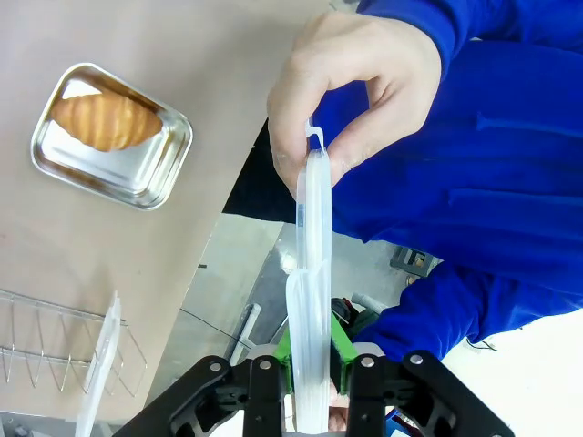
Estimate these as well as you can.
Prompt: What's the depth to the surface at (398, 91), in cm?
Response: 17.9 cm

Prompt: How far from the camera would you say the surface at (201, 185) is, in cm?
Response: 48.9 cm

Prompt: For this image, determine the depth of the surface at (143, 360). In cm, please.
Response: 49.4 cm

